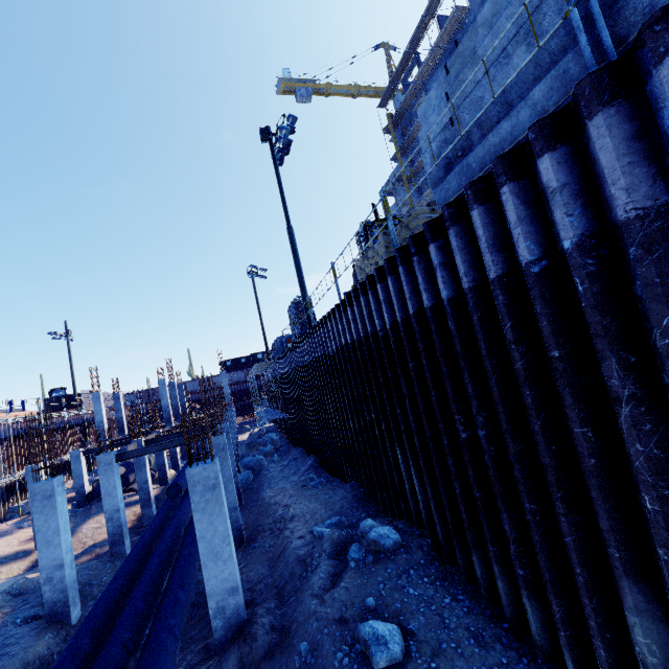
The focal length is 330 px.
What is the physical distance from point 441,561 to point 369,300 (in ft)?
18.0

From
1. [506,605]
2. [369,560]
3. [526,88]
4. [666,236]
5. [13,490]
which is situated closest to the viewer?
[666,236]

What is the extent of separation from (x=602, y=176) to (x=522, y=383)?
2234 millimetres

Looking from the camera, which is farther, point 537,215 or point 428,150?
point 428,150

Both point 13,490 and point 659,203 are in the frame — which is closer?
point 659,203

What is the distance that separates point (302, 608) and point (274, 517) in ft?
20.2

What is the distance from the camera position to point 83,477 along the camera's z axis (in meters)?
22.6

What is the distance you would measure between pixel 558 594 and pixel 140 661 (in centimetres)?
681

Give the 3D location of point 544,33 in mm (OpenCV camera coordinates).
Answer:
(2323, -3331, 3707)

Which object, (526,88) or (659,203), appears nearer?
(659,203)

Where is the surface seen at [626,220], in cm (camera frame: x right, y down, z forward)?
(236, -92, 270)

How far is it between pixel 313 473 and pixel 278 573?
25.1 feet

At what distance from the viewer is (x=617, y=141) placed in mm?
2693

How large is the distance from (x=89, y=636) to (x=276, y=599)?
149 inches

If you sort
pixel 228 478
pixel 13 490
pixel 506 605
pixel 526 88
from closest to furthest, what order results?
pixel 526 88
pixel 506 605
pixel 228 478
pixel 13 490

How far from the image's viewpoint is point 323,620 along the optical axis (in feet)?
18.5

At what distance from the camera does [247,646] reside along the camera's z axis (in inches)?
240

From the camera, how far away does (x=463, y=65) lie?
4.84m

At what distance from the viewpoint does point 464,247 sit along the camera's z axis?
179 inches

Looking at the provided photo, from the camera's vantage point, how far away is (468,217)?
4.50 m

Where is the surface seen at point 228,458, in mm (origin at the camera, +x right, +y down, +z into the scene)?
(-3670, 4285, 11570)

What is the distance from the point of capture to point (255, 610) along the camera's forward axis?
696cm

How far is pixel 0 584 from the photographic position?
518 inches
